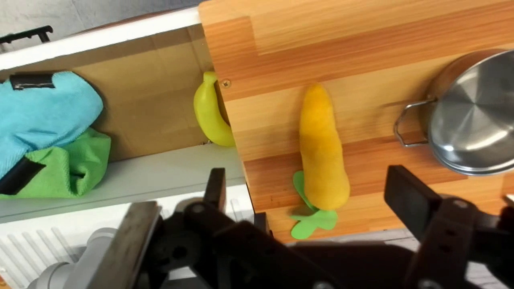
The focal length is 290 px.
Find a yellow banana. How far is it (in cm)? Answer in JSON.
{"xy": [211, 112], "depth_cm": 32.8}
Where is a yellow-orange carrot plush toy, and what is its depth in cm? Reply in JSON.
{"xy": [325, 149], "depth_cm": 22.9}
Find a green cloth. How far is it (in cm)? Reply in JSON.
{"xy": [72, 168], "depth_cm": 30.5}
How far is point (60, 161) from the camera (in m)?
0.294
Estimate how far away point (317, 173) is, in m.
0.234
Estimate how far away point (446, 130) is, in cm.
22.0
